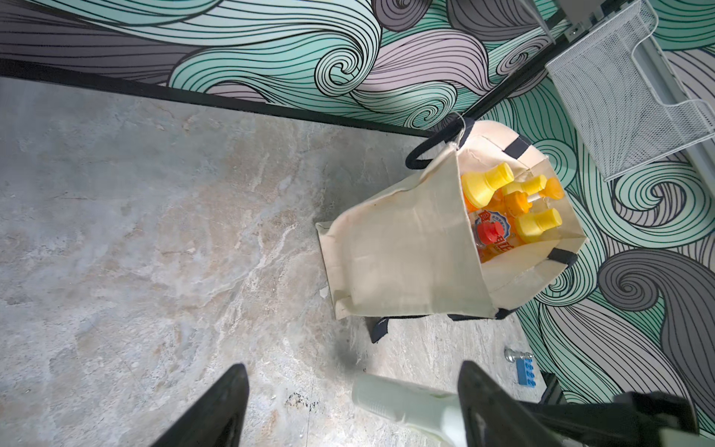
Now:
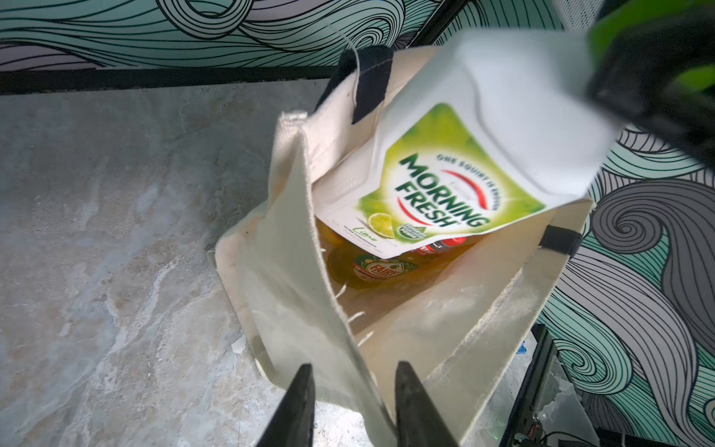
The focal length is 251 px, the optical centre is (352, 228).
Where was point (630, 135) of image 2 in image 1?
[628, 211]
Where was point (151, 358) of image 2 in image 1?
[276, 280]
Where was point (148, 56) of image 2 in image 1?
[294, 100]
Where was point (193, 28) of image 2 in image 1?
[325, 89]
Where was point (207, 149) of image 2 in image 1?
[320, 161]
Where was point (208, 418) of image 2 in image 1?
[301, 332]
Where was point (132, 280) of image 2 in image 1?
[272, 228]
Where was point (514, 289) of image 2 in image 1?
[528, 274]
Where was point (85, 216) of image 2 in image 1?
[255, 184]
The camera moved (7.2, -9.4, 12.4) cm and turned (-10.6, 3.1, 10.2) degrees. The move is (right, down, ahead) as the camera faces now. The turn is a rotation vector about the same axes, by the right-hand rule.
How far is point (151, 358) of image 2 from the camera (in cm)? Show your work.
Match in image 1: (276, 280)
Lens distortion: small, but non-square pixels can throw off triangulation
Depth by eye ≈ 24.1 cm
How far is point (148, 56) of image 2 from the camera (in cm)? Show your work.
Match in image 1: (294, 100)
Lens distortion: small, but non-square pixels can throw off triangulation
Depth by eye ≈ 32.1 cm
